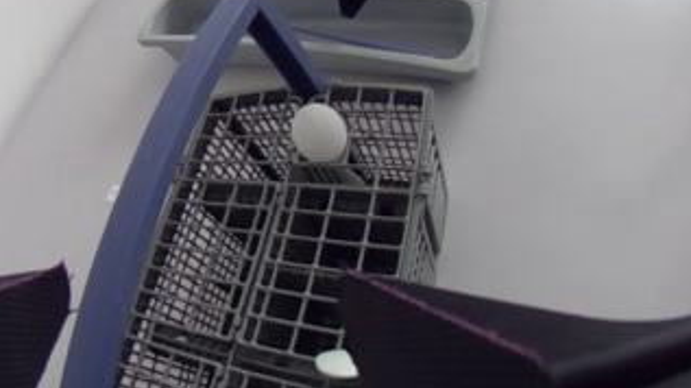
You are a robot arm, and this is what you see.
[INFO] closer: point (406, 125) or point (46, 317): Point (46, 317).
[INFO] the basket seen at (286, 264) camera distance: 23.8 cm.
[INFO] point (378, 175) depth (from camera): 24.9 cm.
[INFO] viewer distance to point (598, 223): 32.2 cm.
